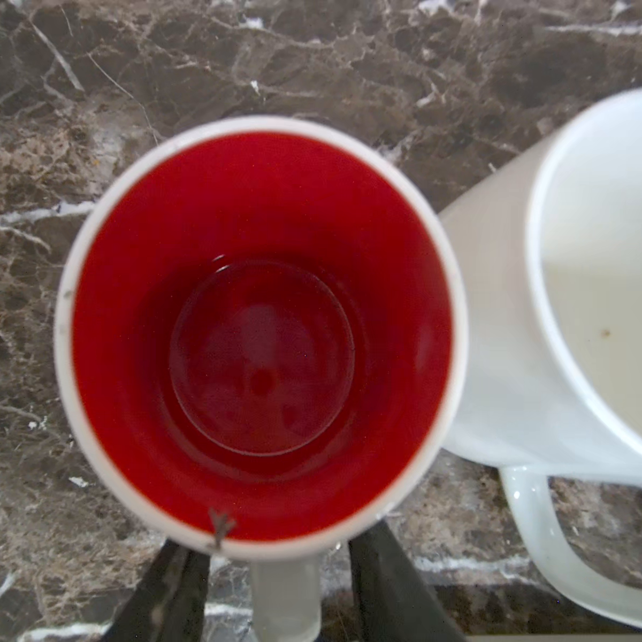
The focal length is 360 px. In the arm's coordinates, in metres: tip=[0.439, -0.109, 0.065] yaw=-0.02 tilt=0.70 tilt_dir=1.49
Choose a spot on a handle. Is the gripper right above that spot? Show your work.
Handle: pixel (285, 582)
Going straight down, the gripper lands at: (276, 529)
Gap right in the picture ≈ 0.001 m
Gap up in the picture ≈ -0.005 m
Picture right, in the arm's axes = (cos(yaw), sin(yaw)) = (cos(-0.02), sin(-0.02)) = (1.000, -0.020)
Picture up, in the arm's axes = (-sin(yaw), cos(yaw)) = (0.020, 1.000)
Move = gap right · picture right + gap up · picture up = 0.001 · (1.000, -0.020) + (-0.005) · (0.020, 1.000) = (0.001, -0.005) m
Target = tip + move = (0.439, -0.109) + (0.001, -0.005) = (0.440, -0.114) m
Distance to move = √(0.001² + (-0.005)²) = 0.005 m
Lined up (within 0.02 m)? 0.005 < 0.02, so yes
